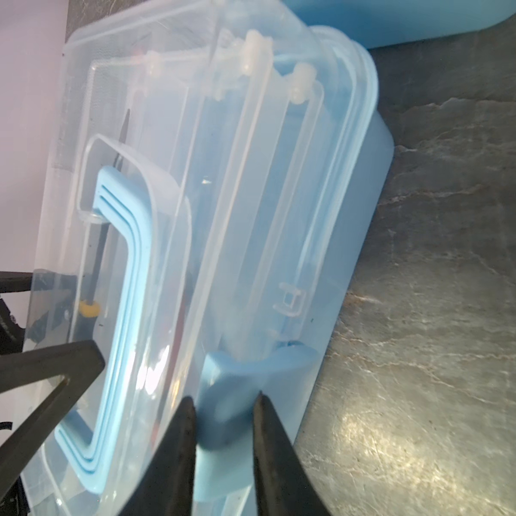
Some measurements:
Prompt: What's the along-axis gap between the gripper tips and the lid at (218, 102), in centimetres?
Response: 4.0

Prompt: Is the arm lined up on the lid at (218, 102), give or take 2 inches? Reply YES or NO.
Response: NO.

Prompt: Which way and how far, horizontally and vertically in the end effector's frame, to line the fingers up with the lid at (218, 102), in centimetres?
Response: 0.2 left; 8.6 up

